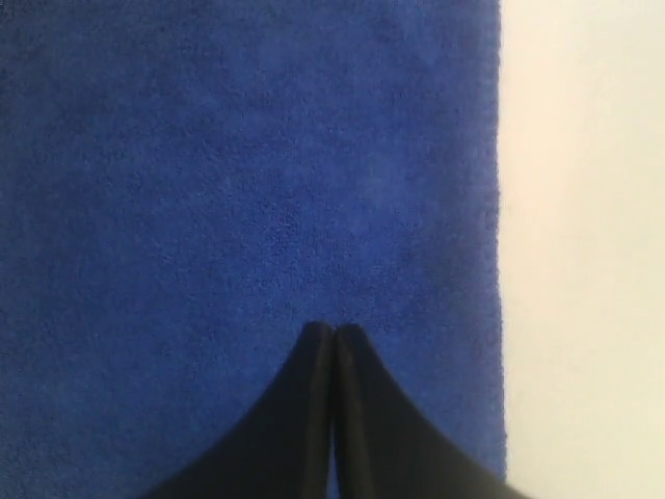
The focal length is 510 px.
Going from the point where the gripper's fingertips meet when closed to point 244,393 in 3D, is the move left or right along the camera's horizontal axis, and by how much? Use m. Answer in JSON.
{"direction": "left", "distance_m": 0.029}

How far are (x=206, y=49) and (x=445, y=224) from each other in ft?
0.32

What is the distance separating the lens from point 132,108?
6.57 inches

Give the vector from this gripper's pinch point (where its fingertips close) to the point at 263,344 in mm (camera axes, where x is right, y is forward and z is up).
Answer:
(-22, 53, -7)

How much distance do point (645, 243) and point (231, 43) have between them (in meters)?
0.15

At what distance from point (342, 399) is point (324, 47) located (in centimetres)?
11.7

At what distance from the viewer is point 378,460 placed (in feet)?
0.22

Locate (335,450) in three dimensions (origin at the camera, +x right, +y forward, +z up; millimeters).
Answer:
(1, 101, -43)

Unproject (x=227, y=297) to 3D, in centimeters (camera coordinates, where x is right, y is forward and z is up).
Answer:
(-3.5, 17.2, -2.3)

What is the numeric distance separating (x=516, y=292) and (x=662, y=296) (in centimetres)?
4.8

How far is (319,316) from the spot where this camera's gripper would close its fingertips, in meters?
0.05

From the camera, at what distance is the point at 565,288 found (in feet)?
0.58

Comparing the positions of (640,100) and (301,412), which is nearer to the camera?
(301,412)

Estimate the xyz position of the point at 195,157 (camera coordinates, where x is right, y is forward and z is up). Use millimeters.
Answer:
(-44, 168, 23)

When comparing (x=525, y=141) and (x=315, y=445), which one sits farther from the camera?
(x=525, y=141)

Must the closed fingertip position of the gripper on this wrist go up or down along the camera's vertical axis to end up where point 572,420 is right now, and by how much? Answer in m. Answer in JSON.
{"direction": "down", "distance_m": 0.035}

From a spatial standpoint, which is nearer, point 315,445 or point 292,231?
point 315,445

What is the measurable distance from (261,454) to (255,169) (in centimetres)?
11.3

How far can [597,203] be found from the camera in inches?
6.81

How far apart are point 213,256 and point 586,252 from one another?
12.6cm

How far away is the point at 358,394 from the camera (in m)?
0.09

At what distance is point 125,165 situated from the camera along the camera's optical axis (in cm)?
16.8

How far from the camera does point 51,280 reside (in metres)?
0.17

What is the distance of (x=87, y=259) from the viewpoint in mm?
171

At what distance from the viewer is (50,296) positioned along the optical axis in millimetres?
172
